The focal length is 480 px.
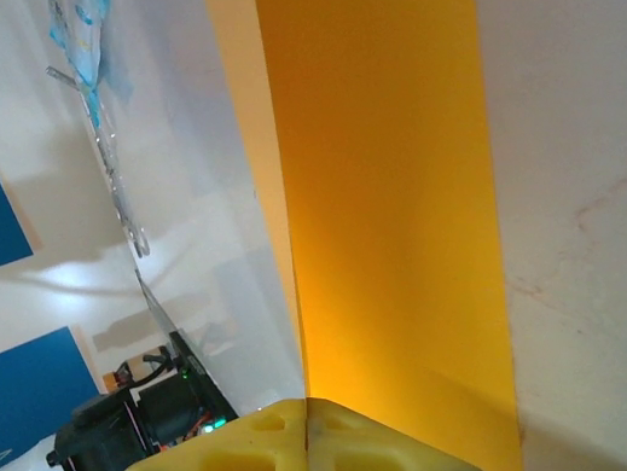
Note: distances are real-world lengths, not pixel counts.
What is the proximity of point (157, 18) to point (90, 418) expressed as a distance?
37.7 cm

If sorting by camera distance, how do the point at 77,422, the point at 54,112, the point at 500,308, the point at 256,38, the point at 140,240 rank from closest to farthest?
the point at 500,308
the point at 256,38
the point at 77,422
the point at 140,240
the point at 54,112

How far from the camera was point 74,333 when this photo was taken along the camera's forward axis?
0.719 meters

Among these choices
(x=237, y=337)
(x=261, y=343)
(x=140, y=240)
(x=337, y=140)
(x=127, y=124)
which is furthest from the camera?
(x=140, y=240)

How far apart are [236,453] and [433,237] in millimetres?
54

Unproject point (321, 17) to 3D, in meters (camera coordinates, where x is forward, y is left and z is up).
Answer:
(0.101, -0.002, 0.046)

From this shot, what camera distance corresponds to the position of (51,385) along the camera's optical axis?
0.714m

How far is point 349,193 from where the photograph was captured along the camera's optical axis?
0.379ft

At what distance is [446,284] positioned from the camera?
9.7 centimetres

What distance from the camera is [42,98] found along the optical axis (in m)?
0.629

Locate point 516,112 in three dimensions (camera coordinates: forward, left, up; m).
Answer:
(0.072, -0.030, 0.018)

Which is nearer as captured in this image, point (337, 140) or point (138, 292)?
point (337, 140)

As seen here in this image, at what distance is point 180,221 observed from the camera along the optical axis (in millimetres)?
310

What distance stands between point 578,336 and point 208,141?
6.42 inches

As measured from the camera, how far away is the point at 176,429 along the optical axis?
459mm

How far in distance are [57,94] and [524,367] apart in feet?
2.314

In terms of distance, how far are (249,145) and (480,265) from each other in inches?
3.92

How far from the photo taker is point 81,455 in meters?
0.410

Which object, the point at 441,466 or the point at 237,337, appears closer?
the point at 441,466

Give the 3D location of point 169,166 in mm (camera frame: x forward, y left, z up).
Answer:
(281, 85, 41)

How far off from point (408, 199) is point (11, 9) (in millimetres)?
694

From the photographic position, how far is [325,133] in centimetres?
11.5

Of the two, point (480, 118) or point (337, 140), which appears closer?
point (480, 118)
